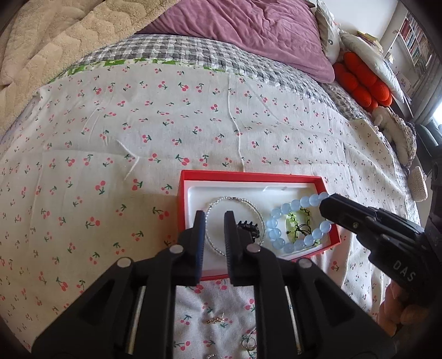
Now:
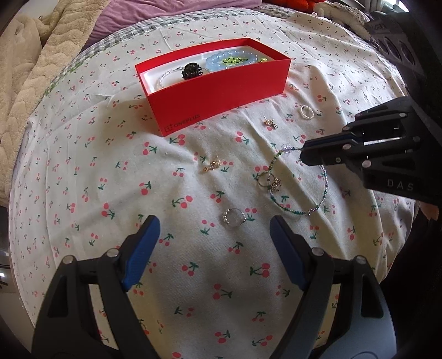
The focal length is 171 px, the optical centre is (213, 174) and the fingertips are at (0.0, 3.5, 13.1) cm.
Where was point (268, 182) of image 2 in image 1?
[249, 342]
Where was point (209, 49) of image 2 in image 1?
[275, 179]
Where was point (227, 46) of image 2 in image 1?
[294, 180]
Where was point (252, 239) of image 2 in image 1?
out of view
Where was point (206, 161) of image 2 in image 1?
[212, 313]
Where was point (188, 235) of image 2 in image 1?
out of view
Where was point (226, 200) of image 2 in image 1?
[214, 348]
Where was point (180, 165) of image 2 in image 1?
[188, 312]
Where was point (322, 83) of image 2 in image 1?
[345, 247]
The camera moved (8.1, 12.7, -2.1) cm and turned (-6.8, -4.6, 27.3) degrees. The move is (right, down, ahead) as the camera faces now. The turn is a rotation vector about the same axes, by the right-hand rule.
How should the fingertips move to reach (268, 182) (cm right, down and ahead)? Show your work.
Same point in image 1: (249, 342)
Lens distortion: too large to triangulate
Depth by eye ~ 14.9 cm
Right of the camera = (x - centre x) * depth / focal length = (268 - 213) * 14.9 / 171 = 4.8 cm
Down from the camera = (y - centre y) * depth / focal length = (182 - 174) * 14.9 / 171 = 0.7 cm
From the fingertips = (right, down, depth) - fingertips = (4.8, 0.7, 14.9) - (0.0, 3.5, 13.1) = (4.8, -2.8, 1.8) cm
Would closing now pinch that exact spot? no
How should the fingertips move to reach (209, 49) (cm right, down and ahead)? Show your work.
Same point in image 1: (275, 179)
Lens distortion: too large to triangulate
Depth by eye ~ 19.3 cm
Right of the camera ~ -0.7 cm
Down from the camera ~ -17.6 cm
From the fingertips = (right, down, depth) - fingertips = (-0.7, -17.6, 19.3) - (0.0, 3.5, 13.1) = (-0.7, -21.1, 6.2) cm
Would closing now pinch that exact spot? no
